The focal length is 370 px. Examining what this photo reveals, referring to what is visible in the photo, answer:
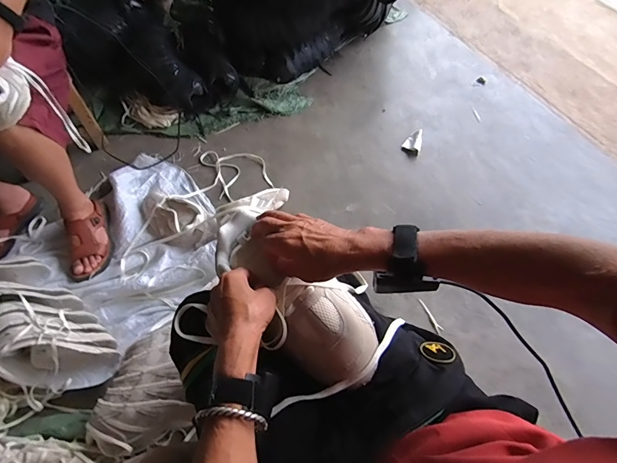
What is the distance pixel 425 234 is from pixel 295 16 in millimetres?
1400

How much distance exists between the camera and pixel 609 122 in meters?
1.574

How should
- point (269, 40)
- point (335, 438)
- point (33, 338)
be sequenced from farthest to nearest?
point (269, 40) > point (33, 338) > point (335, 438)

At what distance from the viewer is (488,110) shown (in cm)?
159.4

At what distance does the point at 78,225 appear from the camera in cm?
113.2

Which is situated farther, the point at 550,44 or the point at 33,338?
the point at 550,44

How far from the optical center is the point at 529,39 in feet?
6.410

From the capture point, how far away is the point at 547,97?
1678 mm

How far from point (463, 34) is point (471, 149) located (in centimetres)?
87.5

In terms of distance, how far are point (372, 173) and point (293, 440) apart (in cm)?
112.7

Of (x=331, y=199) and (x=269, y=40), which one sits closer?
(x=331, y=199)

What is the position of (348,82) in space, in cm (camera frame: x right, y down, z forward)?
(18.4, -69.0, 172.7)

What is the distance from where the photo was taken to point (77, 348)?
931mm

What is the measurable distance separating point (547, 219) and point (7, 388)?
5.583 ft

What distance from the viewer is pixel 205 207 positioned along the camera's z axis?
129.4 centimetres

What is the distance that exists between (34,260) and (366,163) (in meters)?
1.153

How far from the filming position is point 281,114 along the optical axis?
1.594m

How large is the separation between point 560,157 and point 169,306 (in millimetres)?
1502

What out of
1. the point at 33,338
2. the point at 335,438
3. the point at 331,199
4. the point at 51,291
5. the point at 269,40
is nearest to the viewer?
the point at 335,438

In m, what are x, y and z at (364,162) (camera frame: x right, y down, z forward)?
(0.214, -0.267, 1.437)

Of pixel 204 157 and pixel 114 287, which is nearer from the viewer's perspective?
pixel 114 287

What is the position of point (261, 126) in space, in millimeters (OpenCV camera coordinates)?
(-200, -439, 1554)

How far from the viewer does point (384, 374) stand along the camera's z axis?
449mm
